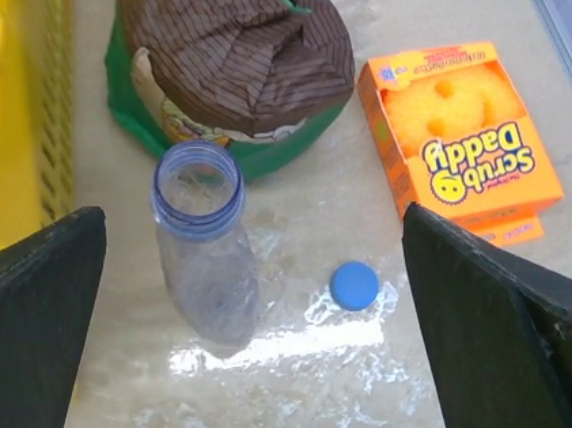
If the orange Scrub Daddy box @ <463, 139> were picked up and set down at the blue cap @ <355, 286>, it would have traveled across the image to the left.
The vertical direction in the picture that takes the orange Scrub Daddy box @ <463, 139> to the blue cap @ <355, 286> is down.
